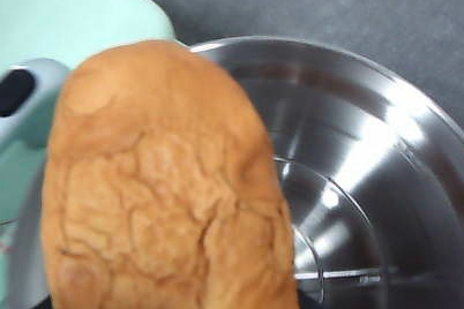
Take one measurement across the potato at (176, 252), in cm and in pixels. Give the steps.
True span ≈ 4.8 cm
Opposite edges: (45, 269), (292, 239)
Span in pixels = sqrt((292 - 45)^2 + (269 - 239)^2) = 249 px
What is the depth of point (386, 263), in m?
0.186
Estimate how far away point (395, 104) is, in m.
0.168
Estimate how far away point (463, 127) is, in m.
0.314
